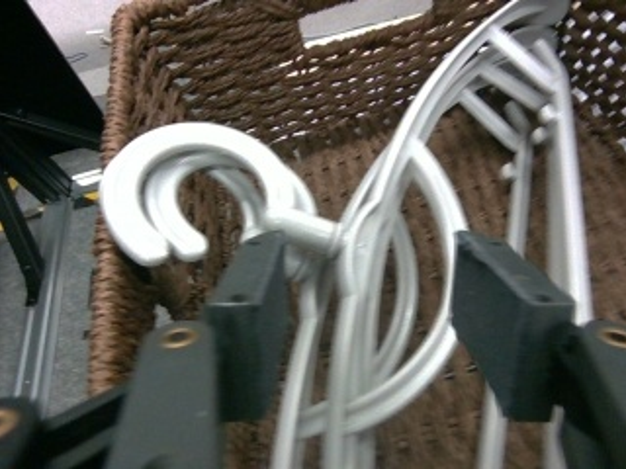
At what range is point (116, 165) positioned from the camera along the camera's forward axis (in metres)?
0.16

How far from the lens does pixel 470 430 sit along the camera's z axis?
188 millimetres

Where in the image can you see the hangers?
(392, 196)

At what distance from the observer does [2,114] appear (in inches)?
44.43

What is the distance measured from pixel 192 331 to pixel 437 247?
7.52 inches

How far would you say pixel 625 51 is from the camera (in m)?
0.22

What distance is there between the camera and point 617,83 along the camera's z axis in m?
0.24

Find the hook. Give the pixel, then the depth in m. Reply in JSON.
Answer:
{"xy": [161, 198], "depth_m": 0.156}

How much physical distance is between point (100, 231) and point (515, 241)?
20.2cm

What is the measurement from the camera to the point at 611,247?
0.22 metres

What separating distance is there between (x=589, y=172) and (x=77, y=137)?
1.31 metres

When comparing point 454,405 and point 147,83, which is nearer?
point 454,405

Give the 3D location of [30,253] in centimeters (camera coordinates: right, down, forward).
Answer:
(-76.2, 5.0, 118.3)

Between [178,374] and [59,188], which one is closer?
[178,374]

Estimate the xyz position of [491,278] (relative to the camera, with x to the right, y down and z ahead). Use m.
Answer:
(0.035, 0.009, 0.082)

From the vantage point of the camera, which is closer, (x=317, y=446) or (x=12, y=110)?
(x=317, y=446)

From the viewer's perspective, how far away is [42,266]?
1203mm

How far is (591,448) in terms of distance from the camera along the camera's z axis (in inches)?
2.23

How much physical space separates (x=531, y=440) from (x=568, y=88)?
22.6 centimetres
